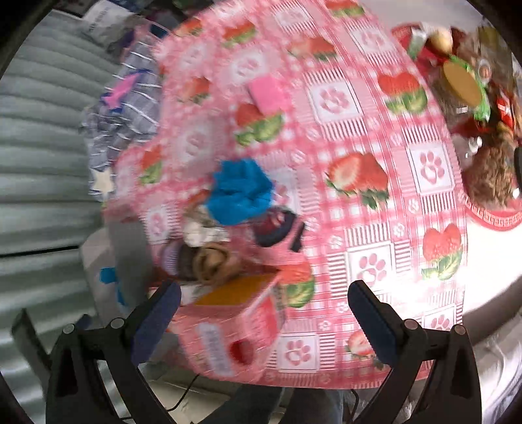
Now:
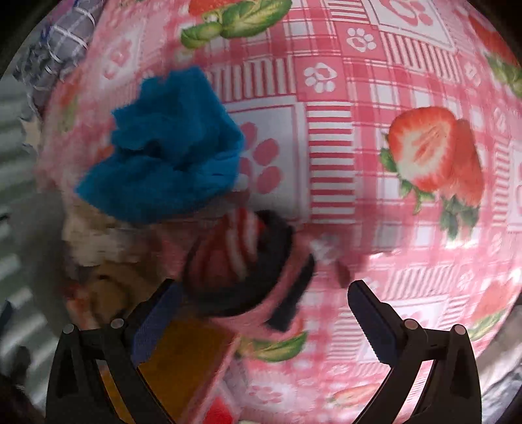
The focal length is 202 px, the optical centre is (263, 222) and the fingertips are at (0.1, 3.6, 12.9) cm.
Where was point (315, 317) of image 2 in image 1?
[316, 263]
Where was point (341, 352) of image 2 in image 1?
[338, 289]
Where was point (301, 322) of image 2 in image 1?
[309, 267]
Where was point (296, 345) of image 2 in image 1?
[310, 288]
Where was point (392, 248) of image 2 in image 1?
[340, 219]
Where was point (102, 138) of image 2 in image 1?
[192, 189]
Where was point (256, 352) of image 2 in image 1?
[288, 300]
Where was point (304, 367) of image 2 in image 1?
[319, 306]
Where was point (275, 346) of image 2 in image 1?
[298, 291]
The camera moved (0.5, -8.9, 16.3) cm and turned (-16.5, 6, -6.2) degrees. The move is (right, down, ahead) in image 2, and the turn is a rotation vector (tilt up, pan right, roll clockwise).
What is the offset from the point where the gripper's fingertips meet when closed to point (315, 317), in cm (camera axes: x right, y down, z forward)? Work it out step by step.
Same point in image 1: (316, 263)
Lens distortion: large, but it has little effect on this depth
With the camera's turn undone = (316, 263) rotated by (16.5, -6, 6.2) degrees = (292, 208)
Disparity in y = 208 - 317 = -109 px
Pixels from centre = 208 - 222 = -14 px
Depth = (focal length * move down - pixels from centre * move ahead) / disparity = (202 * (-8.9) - (-14) * 16.3) / (-109) = (-1797.8 - (-228.2)) / (-109) = -1569.6 / (-109) = 14.4 cm
Right of the camera: about 4.2 cm
Down from the camera: about 7.6 cm
Offset = (right, down, depth) - fingertips = (4.2, 7.6, 14.4) - (0.1, 3.6, 12.9) = (4.1, 4.0, 1.5) cm
Is that point where the fingertips would close? no
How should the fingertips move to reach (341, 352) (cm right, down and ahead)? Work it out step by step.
Same point in image 1: (338, 289)
Lens distortion: too large to triangulate
Depth: about 14.0 cm
Right of the camera: about 6.9 cm
Down from the camera: about 11.4 cm
Offset = (right, down, depth) - fingertips = (6.9, 11.4, 14.0) - (0.1, 3.6, 12.9) = (6.8, 7.8, 1.1) cm
Is that point where the fingertips would close? no
